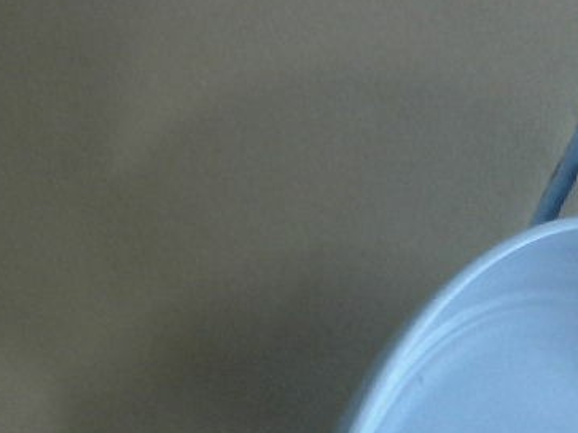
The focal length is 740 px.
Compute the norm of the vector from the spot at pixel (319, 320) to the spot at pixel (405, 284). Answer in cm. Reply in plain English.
Around 3.2 centimetres, point to point.
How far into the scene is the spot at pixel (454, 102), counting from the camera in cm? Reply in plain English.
I'd say 24.0 centimetres.
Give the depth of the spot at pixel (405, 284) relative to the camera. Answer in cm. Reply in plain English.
About 23.9 centimetres.
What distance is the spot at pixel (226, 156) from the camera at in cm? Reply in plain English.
That's 20.8 centimetres.
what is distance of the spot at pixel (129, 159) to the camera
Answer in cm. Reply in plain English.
The depth is 19.6 centimetres.
